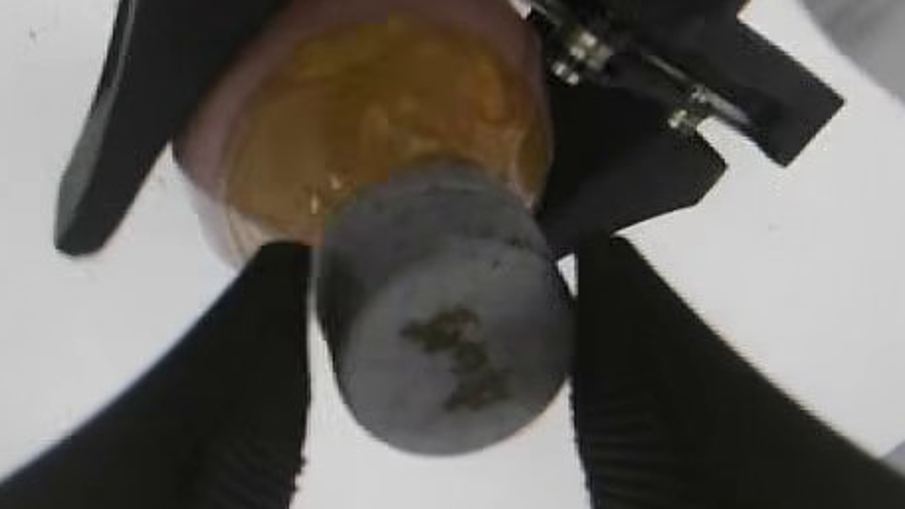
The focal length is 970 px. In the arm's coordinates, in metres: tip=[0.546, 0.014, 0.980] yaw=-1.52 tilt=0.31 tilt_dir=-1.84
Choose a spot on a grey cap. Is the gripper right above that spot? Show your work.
Grey cap: at (446, 319)
Spot straight below the gripper: (446, 317)
Gap right in the picture ≈ -0.004 m
Gap up in the picture ≈ 0.013 m
Picture right, in the arm's axes = (cos(yaw), sin(yaw)) = (cos(-1.52), sin(-1.52)) = (0.051, -0.999)
Picture up, in the arm's axes = (-sin(yaw), cos(yaw)) = (0.999, 0.051)
Move = gap right × picture right + gap up × picture up = -0.004 × (0.051, -0.999) + 0.013 × (0.999, 0.051) = (0.013, 0.005) m
Goal = tip + move = (0.546, 0.014) + (0.013, 0.005) = (0.559, 0.019) m
Length of the move = √(0.013² + 0.005²) = 0.014 m
Lined up (within 0.02 m)? 0.014 < 0.02, so yes
